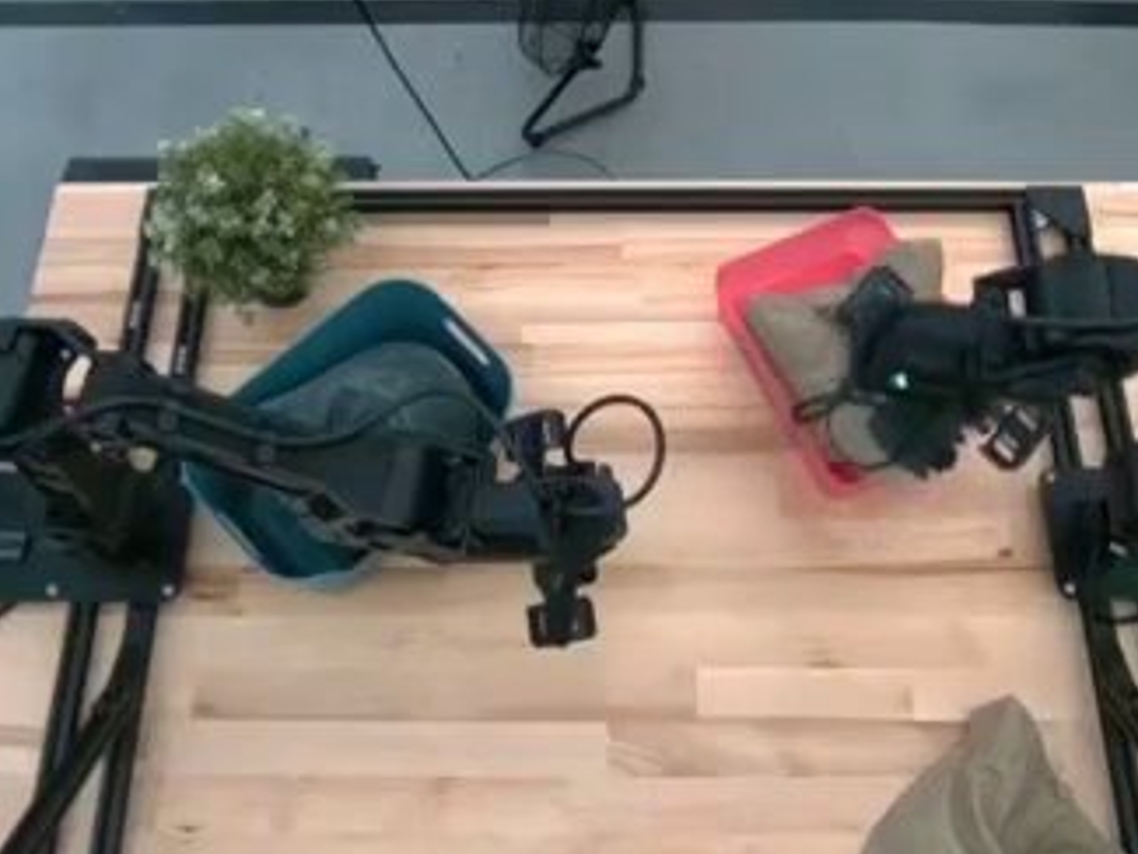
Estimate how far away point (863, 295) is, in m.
0.809
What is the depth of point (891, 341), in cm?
69.7
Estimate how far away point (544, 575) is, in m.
0.864
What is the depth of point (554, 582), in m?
0.863
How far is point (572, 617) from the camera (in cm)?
83.9
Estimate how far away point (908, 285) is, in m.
0.817
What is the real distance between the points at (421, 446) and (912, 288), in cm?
37.1
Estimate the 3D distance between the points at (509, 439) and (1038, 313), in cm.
41.6
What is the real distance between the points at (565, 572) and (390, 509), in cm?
19.0
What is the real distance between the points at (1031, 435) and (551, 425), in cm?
36.2
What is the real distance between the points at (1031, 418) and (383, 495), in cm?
47.5
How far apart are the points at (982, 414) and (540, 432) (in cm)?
32.9
